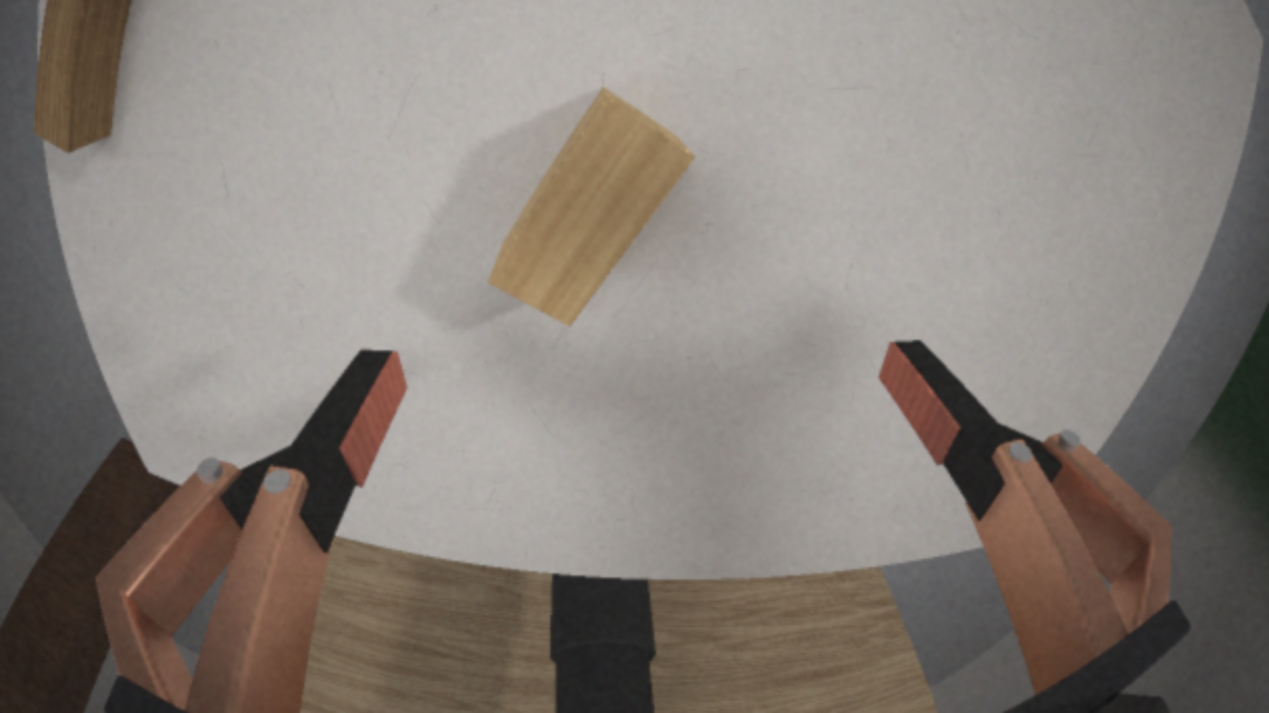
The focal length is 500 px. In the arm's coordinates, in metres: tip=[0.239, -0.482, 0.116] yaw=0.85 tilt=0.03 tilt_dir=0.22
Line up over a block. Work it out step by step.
Block: at (588, 207)
Spot straight below the gripper: (629, 241)
Offset right in the picture ≈ -0.013 m
Offset up in the picture ≈ 0.011 m
Picture right, in the arm's axes = (cos(yaw), sin(yaw)) = (cos(0.85), sin(0.85)) = (0.660, 0.751)
Picture up, in the arm's axes = (-sin(yaw), cos(yaw)) = (-0.751, 0.660)
Move = offset right * picture right + offset up * picture up = -0.013 * (0.660, 0.751) + 0.011 * (-0.751, 0.660) = (-0.017, -0.003) m
Target = tip + move = (0.239, -0.482) + (-0.017, -0.003) = (0.222, -0.485) m
Length of the move = sqrt((-0.017)^2 + (-0.003)^2) = 0.017 m
Lined up before the move (within 0.02 m)? 0.017 < 0.02, so yes
